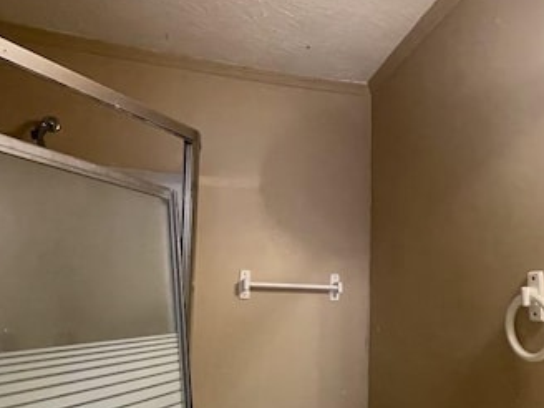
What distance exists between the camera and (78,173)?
1248mm

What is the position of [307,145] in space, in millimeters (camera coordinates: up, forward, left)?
(271, 2268, -188)

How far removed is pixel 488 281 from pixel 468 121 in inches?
21.0

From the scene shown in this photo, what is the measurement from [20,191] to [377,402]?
5.42 ft

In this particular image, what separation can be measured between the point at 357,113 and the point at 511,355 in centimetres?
151

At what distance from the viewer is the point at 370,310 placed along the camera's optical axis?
83.5 inches

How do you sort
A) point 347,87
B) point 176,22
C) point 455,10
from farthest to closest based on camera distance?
point 347,87, point 176,22, point 455,10

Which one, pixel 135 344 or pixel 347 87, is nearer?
pixel 135 344

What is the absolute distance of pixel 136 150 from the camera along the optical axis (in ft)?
6.64

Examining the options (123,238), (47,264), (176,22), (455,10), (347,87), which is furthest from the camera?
(347,87)

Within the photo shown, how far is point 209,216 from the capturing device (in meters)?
2.09

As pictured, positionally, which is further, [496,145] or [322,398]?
[322,398]

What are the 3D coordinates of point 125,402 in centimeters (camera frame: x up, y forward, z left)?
(-53, 115, 38)

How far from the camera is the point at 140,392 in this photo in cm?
121

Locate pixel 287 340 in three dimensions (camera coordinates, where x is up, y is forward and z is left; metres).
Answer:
(-0.65, 2.04, -0.08)

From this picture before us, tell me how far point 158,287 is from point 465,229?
1000 millimetres

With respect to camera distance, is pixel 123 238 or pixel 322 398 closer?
pixel 123 238

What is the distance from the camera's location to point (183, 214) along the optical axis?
5.44 ft

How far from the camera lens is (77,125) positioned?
201 centimetres

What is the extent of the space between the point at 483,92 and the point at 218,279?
4.27ft

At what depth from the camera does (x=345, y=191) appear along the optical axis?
7.40 feet

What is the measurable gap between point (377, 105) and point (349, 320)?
1.08 meters

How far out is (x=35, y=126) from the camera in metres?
1.94
